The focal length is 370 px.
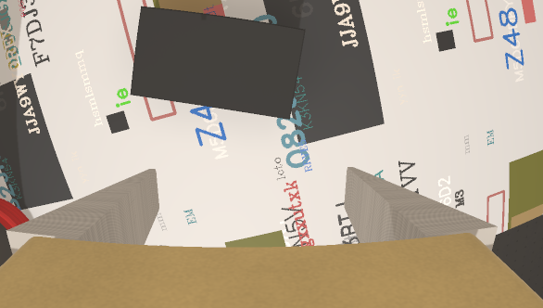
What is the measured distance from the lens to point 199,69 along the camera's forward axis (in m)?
0.213

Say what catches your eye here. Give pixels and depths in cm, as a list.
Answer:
- box (217, 61): 21.2 cm

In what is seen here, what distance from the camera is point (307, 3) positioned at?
241 millimetres

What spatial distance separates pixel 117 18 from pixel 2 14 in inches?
4.17

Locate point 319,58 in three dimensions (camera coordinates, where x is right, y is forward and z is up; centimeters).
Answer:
(3.4, 25.2, 6.6)

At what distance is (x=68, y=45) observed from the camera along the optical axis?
9.45 inches

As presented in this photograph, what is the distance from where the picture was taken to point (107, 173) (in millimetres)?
270

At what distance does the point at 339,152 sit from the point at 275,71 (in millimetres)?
88

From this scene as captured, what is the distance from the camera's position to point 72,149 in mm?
264

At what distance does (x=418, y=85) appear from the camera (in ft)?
0.855

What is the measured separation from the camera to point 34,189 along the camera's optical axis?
0.893 ft

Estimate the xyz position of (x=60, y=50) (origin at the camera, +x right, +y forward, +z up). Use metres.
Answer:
(-0.157, 0.241, 0.076)

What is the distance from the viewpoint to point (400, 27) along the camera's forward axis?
248mm
